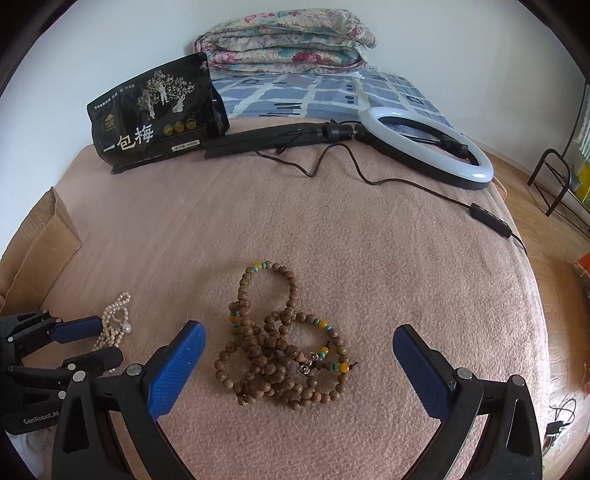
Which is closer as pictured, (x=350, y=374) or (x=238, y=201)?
(x=350, y=374)

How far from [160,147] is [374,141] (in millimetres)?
321

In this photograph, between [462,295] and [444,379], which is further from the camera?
[462,295]

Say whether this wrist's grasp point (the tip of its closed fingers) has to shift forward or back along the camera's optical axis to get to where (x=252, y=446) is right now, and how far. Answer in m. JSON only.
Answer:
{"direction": "back", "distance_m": 0.027}

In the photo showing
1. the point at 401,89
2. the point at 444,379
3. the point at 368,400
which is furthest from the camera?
the point at 401,89

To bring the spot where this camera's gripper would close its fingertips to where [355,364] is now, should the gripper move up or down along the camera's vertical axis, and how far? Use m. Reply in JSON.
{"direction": "down", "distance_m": 0.034}

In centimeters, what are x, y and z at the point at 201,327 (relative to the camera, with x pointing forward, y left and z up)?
(10.4, 4.9, -3.6)

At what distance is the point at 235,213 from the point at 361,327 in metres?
0.154

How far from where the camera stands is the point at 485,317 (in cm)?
14.3

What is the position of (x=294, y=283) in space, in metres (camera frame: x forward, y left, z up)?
(0.164, 0.002, -0.020)

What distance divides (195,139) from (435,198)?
1.093ft

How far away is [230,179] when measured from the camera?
0.808 ft

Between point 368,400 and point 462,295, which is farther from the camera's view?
point 462,295

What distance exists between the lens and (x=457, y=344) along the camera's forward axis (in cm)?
13.3

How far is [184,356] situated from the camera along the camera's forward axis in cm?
8.4

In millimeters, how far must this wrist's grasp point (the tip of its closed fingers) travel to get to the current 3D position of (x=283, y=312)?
21

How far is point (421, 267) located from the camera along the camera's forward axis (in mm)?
175

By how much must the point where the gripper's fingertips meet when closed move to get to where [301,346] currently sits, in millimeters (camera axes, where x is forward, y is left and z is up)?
(13, -2, -23)

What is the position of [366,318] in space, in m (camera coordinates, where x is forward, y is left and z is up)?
(0.152, -0.049, -0.044)

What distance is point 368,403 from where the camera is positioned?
0.118m

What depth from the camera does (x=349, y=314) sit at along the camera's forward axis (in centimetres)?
15.3

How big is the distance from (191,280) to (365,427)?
0.169 meters

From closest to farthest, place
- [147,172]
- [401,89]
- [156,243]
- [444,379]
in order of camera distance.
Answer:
[444,379] → [156,243] → [147,172] → [401,89]

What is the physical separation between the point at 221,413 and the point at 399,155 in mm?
333

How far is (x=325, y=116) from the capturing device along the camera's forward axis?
0.385 m

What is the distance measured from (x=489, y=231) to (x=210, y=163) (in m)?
0.370

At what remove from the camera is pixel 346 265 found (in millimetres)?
178
